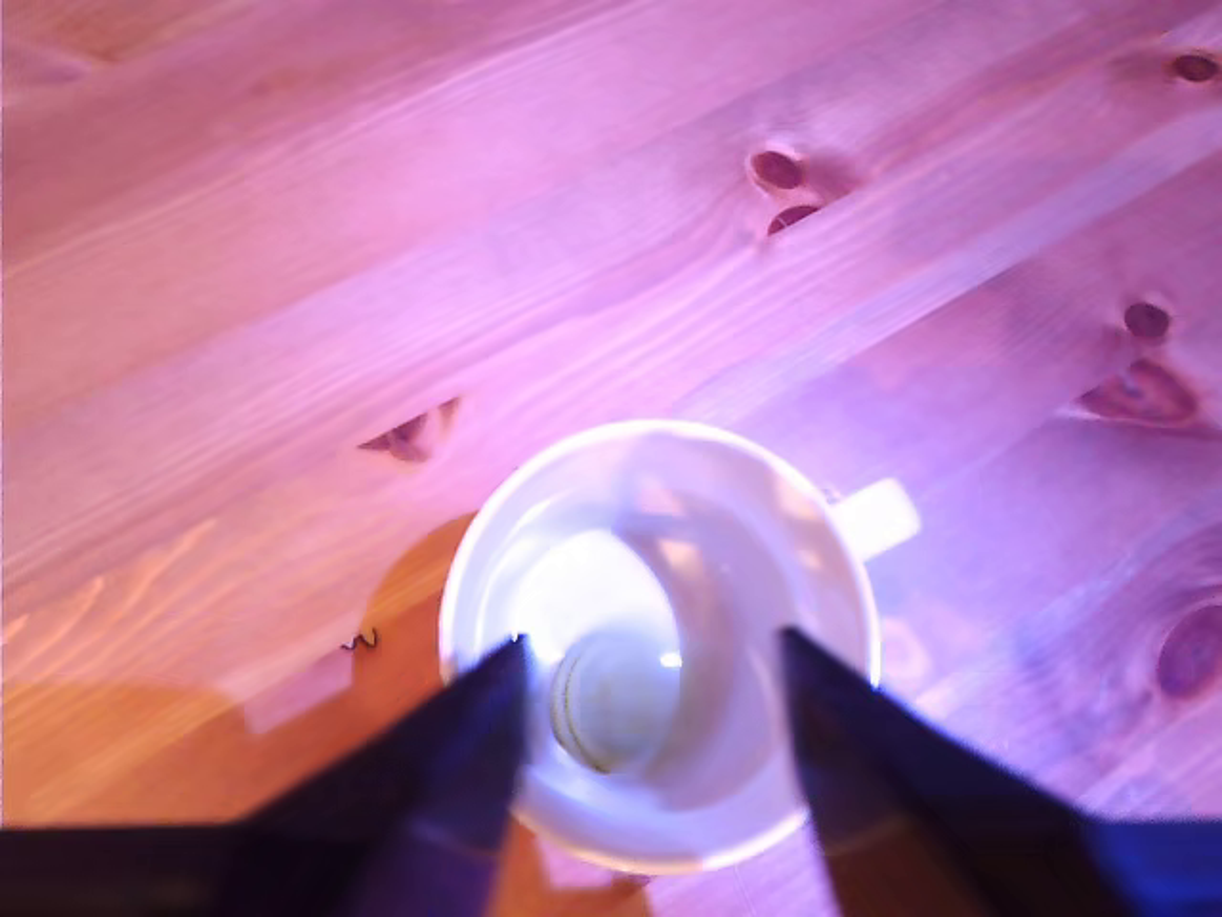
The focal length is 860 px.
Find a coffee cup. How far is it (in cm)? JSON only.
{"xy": [783, 572], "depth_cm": 18.7}
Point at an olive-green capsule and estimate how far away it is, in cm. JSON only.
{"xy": [611, 700], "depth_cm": 22.3}
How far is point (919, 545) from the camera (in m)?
0.255
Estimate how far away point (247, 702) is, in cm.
22.3
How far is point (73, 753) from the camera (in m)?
0.216
